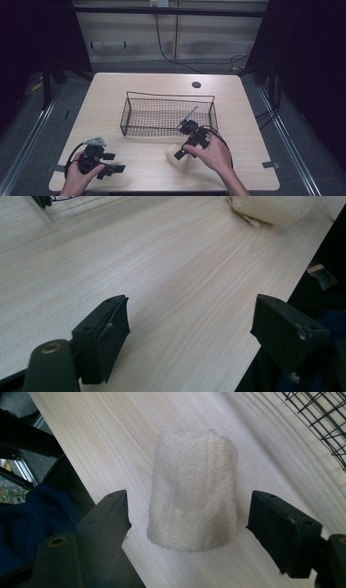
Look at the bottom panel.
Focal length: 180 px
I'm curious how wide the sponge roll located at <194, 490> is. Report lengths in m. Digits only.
0.057
